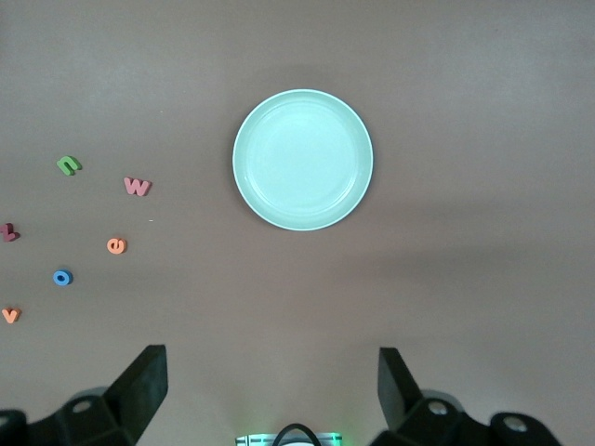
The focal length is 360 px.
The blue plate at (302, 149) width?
19.7 centimetres.
